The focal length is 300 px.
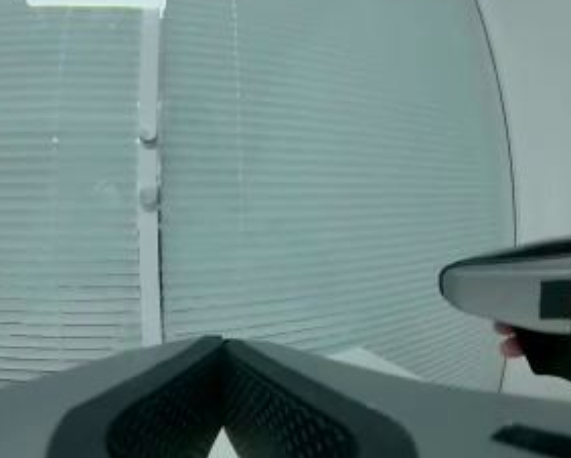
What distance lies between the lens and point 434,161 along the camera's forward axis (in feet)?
2.403

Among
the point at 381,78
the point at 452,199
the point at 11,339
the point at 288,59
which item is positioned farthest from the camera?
the point at 452,199

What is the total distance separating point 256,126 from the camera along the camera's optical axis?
1.730 feet

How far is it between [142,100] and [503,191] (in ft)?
3.367

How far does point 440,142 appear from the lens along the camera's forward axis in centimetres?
74.4

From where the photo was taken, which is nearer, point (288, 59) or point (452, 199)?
point (288, 59)

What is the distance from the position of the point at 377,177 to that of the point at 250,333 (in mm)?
408

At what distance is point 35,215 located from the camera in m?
0.373

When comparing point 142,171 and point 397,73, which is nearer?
point 142,171

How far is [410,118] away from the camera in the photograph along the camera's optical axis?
0.694m

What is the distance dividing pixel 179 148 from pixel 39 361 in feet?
1.409

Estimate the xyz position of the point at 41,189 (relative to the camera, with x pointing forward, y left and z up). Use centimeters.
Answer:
(37.5, 37.5, 5.5)

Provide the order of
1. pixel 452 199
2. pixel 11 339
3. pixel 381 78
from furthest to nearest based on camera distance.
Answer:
pixel 452 199, pixel 381 78, pixel 11 339

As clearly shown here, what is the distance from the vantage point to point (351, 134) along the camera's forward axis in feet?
2.027

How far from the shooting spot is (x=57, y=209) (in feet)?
1.275

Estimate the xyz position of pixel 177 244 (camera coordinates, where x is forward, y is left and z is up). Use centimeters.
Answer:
(47.7, 17.5, -2.7)

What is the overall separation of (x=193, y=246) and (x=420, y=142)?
57.5 centimetres

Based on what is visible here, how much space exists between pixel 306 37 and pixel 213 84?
23.8 centimetres

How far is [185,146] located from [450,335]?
0.801 m

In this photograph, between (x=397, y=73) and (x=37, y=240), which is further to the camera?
(x=397, y=73)

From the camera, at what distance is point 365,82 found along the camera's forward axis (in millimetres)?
634

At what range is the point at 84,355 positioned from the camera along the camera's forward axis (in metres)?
0.413

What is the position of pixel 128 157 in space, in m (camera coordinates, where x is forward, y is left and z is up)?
(0.433, 0.248, 0.114)
